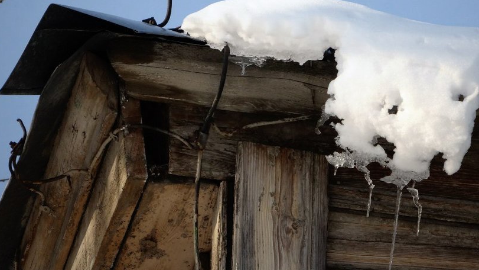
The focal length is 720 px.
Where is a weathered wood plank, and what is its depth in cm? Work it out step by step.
Pixel: (205, 72)
Edge pixels: (112, 63), (326, 93)
Apparent size = sqrt((326 - 112)^2 + (93 - 63)^2) = 216 px
Real size ≈ 38.6 cm
Depth = focal length * real size / apparent size = 720 * 38.6 / 216 = 128.7 cm
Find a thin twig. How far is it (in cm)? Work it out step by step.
Pixel: (266, 123)
Edge pixels: (219, 132), (317, 115)
Apparent size = sqrt((317 - 219)^2 + (132 - 115)^2) = 99 px
Real size ≈ 18.1 cm
Depth = focal length * real size / apparent size = 720 * 18.1 / 99 = 131.6 cm
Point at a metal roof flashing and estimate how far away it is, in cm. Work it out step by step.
Pixel: (68, 39)
Edge pixels: (0, 89), (201, 41)
Apparent size = sqrt((201 - 0)^2 + (89 - 41)^2) = 207 px
Real size ≈ 37.7 cm
Depth = focal length * real size / apparent size = 720 * 37.7 / 207 = 131.1 cm
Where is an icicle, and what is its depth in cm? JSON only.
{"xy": [396, 225], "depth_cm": 128.9}
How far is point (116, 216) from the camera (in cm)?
133.5
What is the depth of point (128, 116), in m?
1.328
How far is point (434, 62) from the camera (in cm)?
113.9
